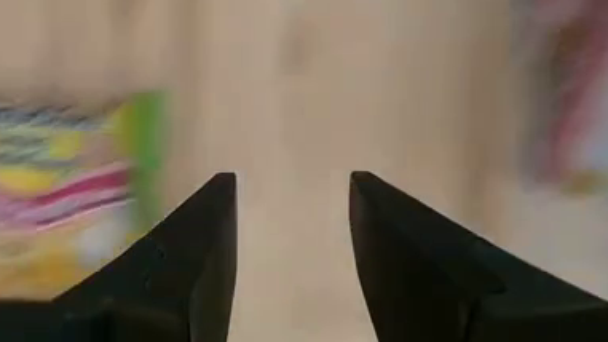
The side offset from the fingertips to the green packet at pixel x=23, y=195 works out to 120mm to the left.
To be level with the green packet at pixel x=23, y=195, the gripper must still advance 121mm.
